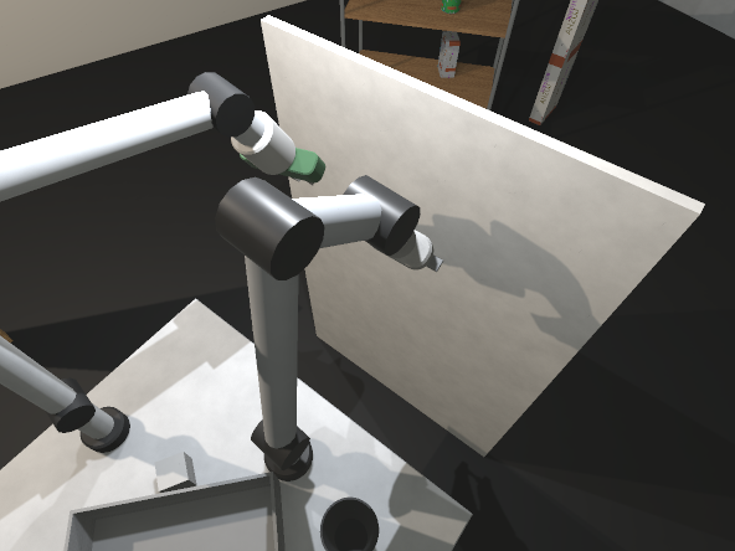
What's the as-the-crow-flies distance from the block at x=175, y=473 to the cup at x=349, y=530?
In the real scene, the block at x=175, y=473 and the cup at x=349, y=530 are separated by 30.2 cm, point to point.
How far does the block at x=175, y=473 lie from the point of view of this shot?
In this image, the depth of the block at x=175, y=473 is roughly 77.4 cm.
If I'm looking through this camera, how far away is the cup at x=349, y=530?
The range from the camera to the cup at x=349, y=530 is 76.9 cm.
